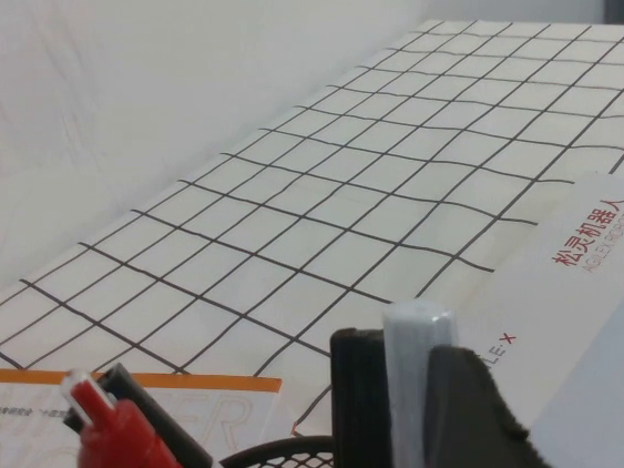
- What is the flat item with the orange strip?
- It is a printed sheet of paper or card.
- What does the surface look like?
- It is a white surface with a grid of black lines.
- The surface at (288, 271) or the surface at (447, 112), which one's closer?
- Between the surface at (447, 112) and the surface at (288, 271), the one closer to the camera is the surface at (288, 271).
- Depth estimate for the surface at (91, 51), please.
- The distance from the camera to the surface at (91, 51) is 0.442m.
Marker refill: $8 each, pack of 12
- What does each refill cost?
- $8
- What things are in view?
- Pens, a black mesh rim, printed papers, a gripper, a grid-lined surface
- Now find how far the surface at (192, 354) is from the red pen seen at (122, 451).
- Taking depth into account, the red pen seen at (122, 451) and the surface at (192, 354) are 0.230m apart.
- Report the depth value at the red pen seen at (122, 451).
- Looking through the camera, the red pen seen at (122, 451) is about 0.122m away.
